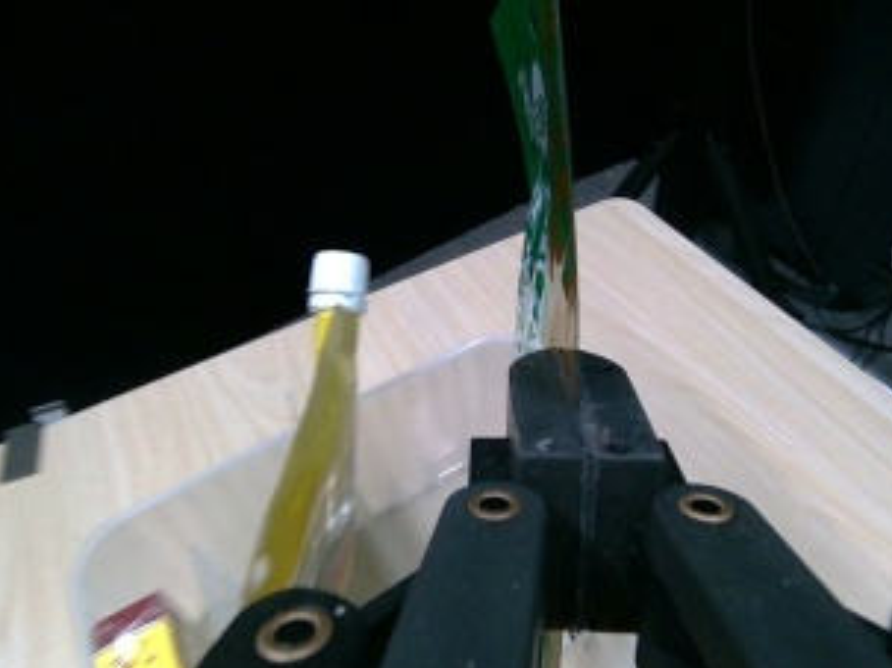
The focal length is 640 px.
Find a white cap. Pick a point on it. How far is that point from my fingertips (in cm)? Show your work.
Where the fingertips would meet: pixel (547, 391), depth ≈ 11.2 cm
White cap: pixel (337, 278), depth ≈ 22.7 cm
Ahead = object depth − fingertip depth = 22.7 − 11.2 = 11.5 cm
Right of the fingertips ≈ -6.6 cm
Down from the fingertips ≈ -3.3 cm
Straight-line distance = √(ahead² + right² + down²) = √(11.5² + (-6.6)² + (-3.3)²) = 13.7 cm
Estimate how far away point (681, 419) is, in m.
0.419
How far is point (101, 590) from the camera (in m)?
0.275
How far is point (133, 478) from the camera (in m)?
0.402
